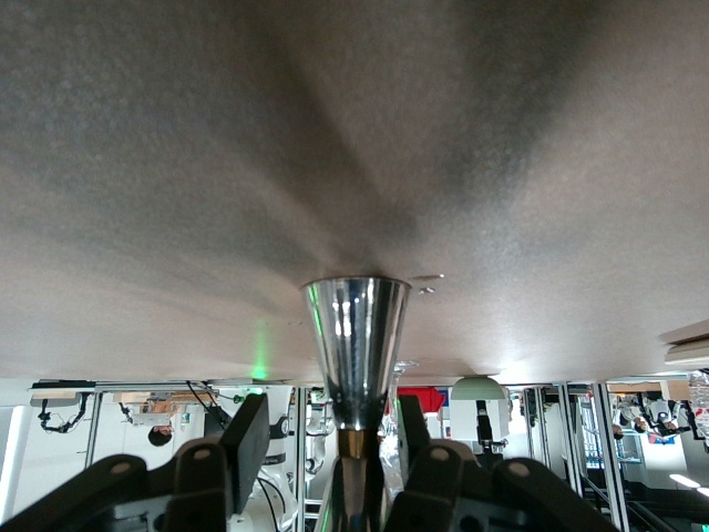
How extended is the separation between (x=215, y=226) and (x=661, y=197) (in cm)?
9.4

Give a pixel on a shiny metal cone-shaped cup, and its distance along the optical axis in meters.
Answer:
[355, 334], 0.145 meters

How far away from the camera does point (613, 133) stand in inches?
2.52

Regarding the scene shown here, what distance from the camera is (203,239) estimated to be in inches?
4.15

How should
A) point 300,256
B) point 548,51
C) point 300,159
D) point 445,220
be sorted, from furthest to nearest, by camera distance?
1. point 300,256
2. point 445,220
3. point 300,159
4. point 548,51

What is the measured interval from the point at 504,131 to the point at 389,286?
8.6cm

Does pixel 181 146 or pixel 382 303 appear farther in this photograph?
pixel 382 303

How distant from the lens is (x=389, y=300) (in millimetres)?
147

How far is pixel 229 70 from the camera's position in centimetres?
5.2

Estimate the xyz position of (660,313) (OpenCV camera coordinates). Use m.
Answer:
(0.154, 0.022, 0.217)

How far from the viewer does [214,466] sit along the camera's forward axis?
11.0 cm

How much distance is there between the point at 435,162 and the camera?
0.236ft

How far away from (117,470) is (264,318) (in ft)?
0.367

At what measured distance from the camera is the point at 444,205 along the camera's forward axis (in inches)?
3.49

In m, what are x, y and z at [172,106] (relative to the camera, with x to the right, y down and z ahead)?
(-0.025, -0.022, 0.057)

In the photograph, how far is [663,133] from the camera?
64 mm

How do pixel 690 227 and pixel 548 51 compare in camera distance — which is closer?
pixel 548 51

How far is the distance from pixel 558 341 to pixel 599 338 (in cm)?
2.9
